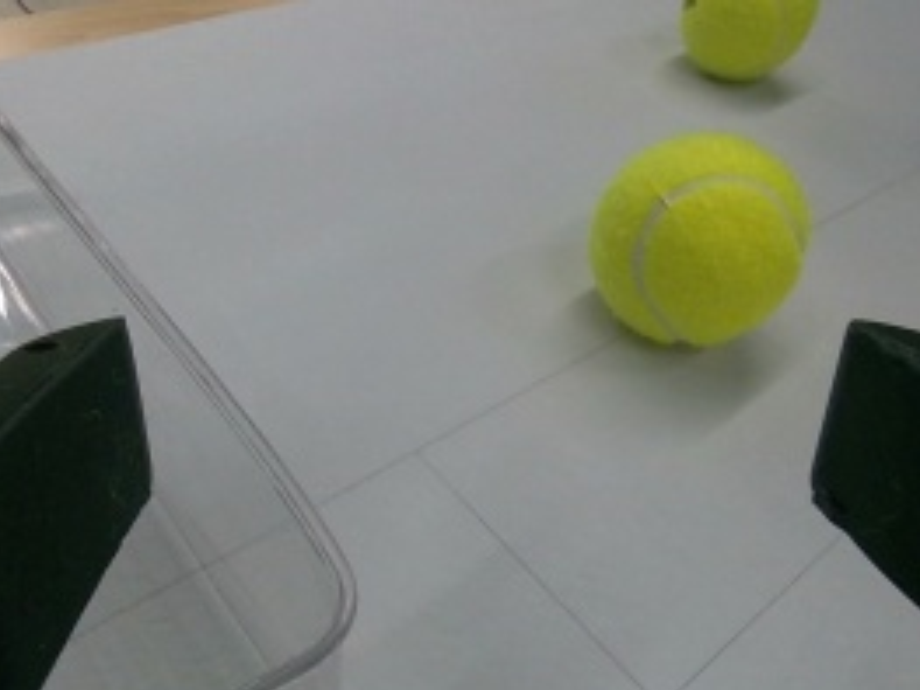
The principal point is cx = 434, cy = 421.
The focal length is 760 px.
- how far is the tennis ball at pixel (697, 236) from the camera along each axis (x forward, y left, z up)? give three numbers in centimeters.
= (21.4, -7.5, 5.2)
